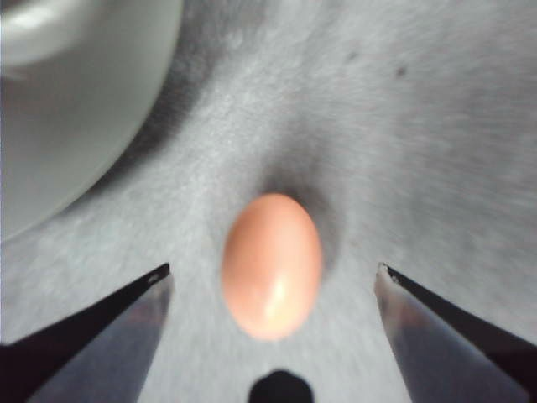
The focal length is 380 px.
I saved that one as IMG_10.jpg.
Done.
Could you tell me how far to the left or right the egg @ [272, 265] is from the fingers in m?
0.001 left
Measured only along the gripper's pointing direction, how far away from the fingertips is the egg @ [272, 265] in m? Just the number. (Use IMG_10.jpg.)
0.017
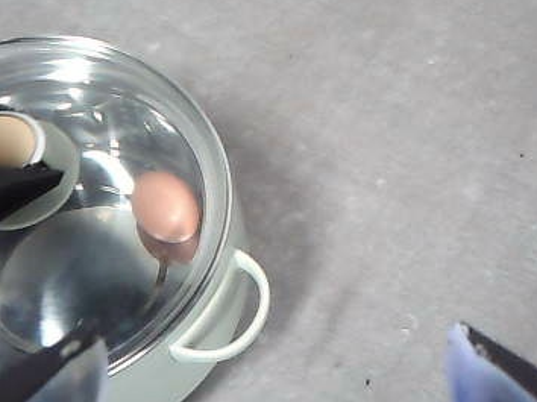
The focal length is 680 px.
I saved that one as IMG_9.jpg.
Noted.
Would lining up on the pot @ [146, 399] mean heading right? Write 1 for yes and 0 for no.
0
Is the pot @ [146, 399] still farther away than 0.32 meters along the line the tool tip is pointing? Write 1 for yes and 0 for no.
0
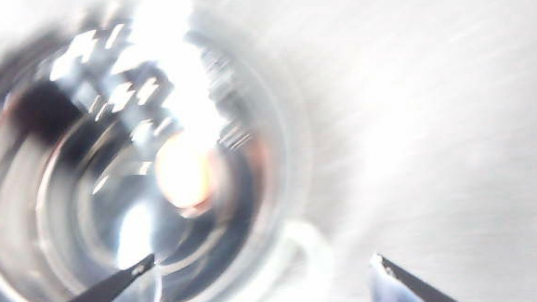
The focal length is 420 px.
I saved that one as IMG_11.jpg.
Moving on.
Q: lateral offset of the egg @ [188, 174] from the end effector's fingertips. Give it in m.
0.070 left
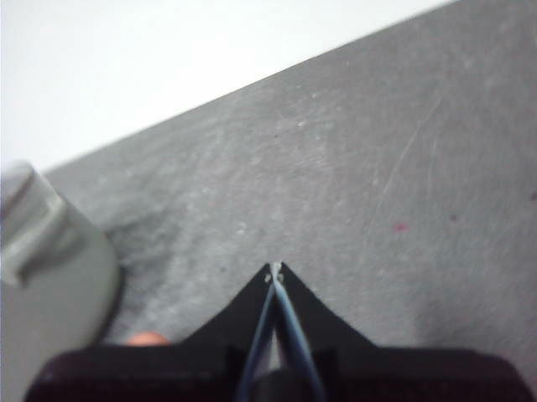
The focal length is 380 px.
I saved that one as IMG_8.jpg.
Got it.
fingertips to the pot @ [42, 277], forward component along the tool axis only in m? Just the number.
0.128
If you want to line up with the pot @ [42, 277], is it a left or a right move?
left
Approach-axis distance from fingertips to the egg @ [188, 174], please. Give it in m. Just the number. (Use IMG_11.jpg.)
0.250
